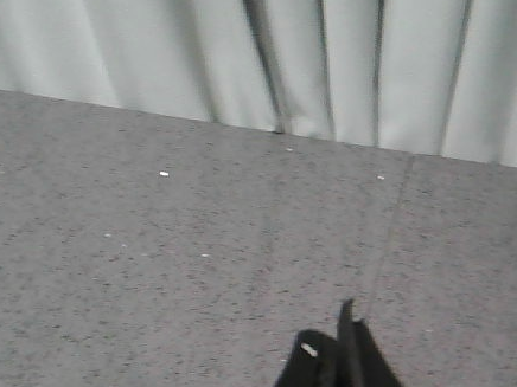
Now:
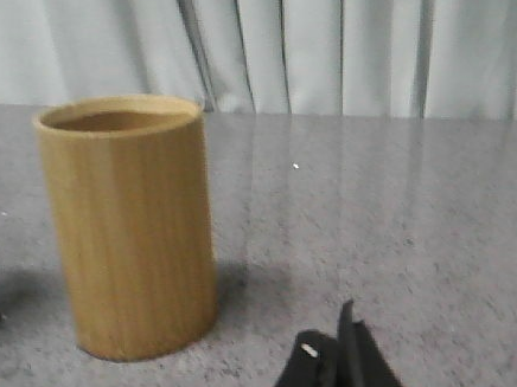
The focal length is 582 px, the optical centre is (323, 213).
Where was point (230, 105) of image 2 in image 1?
[305, 130]
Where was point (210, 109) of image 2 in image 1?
[280, 131]
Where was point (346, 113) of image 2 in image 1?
[446, 154]
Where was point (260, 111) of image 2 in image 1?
[340, 140]
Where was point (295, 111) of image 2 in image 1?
[383, 145]
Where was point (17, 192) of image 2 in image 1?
[60, 324]
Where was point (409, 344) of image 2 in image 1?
out of view
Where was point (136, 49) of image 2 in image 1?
[195, 51]
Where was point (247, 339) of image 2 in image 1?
out of view
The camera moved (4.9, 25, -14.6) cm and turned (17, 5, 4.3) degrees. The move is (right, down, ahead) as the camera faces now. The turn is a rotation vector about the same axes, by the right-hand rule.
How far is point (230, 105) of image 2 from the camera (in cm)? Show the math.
Match in image 1: (305, 130)
Lens distortion: small
With the camera's turn undone = (305, 130) rotated by (-17, -5, -4.3) degrees = (254, 308)
Disparity in y = 308 - 105 = 203 px
Pixels from centre = 308 - 213 = 95 px
Depth = (focal length × move down - pixels from centre × move ahead) / disparity = (582 × 25 - 95 × (-14.6)) / 203 = (14550 - (-1387)) / 203 = 15937 / 203 = 78.5 cm
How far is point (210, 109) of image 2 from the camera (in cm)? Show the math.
Match in image 1: (280, 131)
Lens distortion: small
With the camera's turn undone = (280, 131) rotated by (-17, -5, -4.3) degrees = (228, 310)
Disparity in y = 310 - 109 = 201 px
Pixels from centre = 310 - 213 = 97 px
Depth = (focal length × move down - pixels from centre × move ahead) / disparity = (582 × 25 - 97 × (-14.6)) / 201 = (14550 - (-1416.2)) / 201 = 15966.2 / 201 = 79.4 cm
